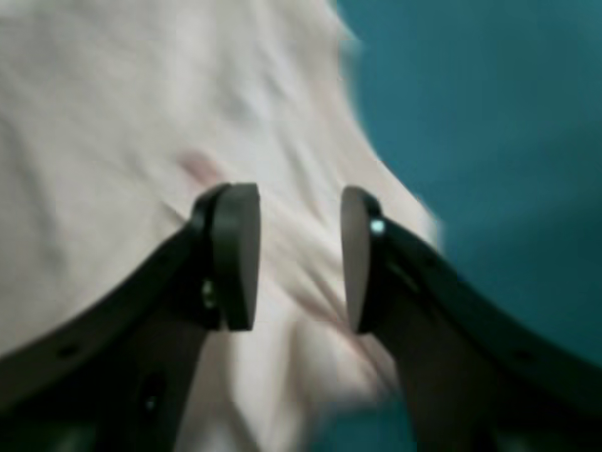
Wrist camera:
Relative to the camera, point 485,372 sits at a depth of 5.5 centimetres.
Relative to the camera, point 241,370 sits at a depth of 18.0 centimetres.
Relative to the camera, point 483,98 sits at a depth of 17.4 centimetres.
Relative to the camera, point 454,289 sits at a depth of 7.0 centimetres.
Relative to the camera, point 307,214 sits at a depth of 18.4 centimetres.
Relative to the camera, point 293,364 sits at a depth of 17.4 centimetres.
